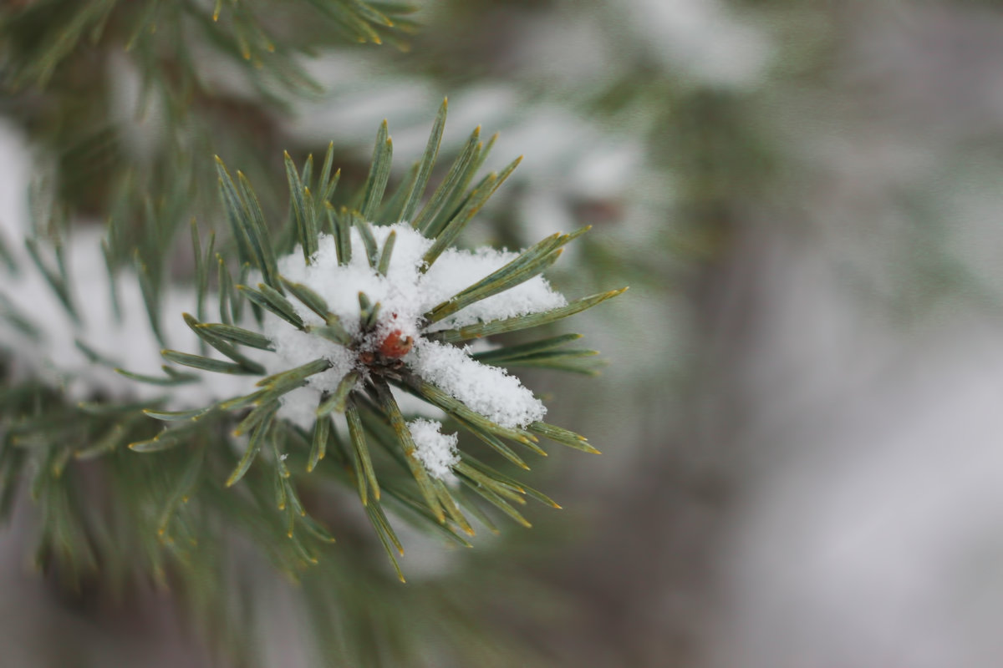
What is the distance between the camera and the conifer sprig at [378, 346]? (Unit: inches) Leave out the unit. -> 4.9
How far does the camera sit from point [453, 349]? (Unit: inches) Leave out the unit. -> 5.0
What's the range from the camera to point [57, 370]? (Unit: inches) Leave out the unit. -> 6.9
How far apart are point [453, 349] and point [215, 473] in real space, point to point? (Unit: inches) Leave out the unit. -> 3.1
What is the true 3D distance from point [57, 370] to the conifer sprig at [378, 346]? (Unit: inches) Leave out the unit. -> 3.7
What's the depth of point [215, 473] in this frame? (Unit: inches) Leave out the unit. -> 6.9
